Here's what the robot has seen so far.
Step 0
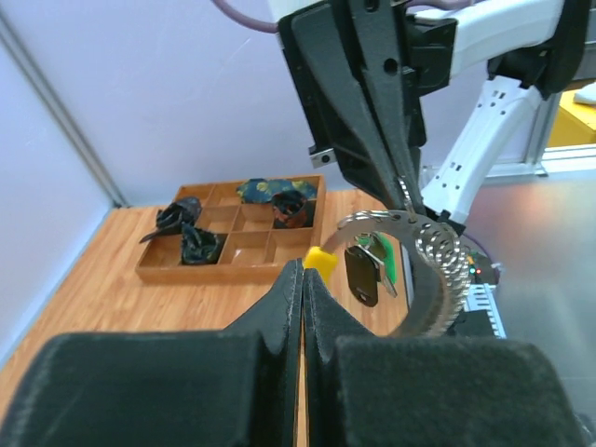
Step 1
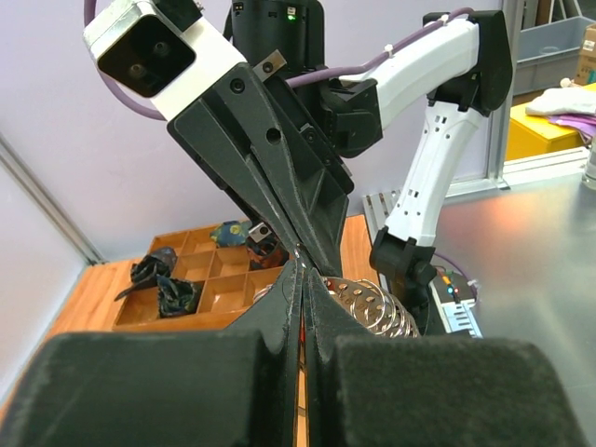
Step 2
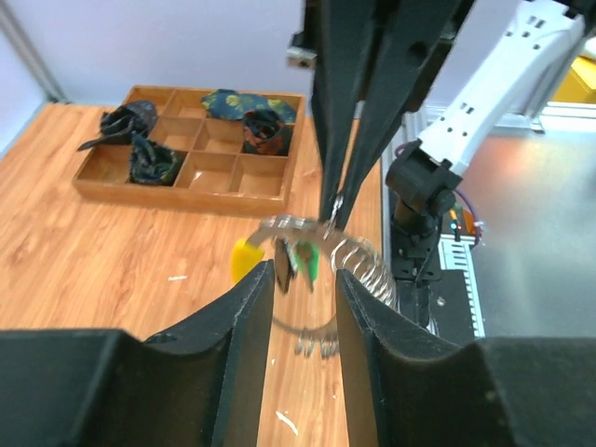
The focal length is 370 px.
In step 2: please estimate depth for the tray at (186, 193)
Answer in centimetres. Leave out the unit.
56.5
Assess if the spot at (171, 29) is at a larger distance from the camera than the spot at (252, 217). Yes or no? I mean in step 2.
yes
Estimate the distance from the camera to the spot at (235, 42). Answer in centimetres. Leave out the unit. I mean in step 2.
68.6
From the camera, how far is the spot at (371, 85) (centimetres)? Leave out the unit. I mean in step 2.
14.5
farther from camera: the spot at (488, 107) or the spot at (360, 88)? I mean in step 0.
spot at (488, 107)
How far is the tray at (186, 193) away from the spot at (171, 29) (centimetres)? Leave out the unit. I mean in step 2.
34.5
